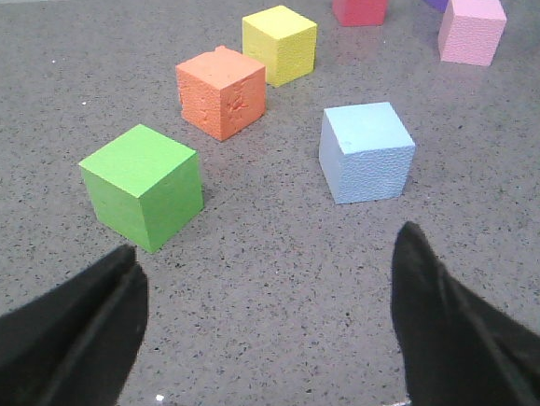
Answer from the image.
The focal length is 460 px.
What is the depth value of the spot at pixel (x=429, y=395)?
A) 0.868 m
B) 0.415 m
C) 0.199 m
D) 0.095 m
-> D
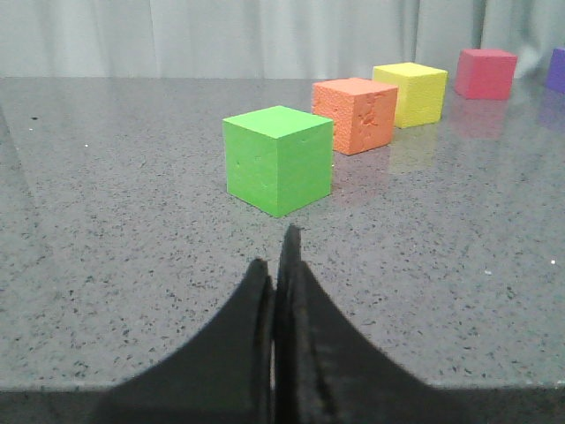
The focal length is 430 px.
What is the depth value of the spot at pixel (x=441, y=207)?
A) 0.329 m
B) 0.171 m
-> A
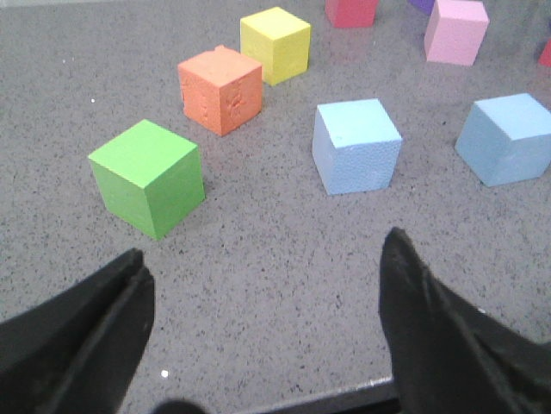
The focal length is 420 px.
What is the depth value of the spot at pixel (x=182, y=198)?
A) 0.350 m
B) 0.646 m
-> A
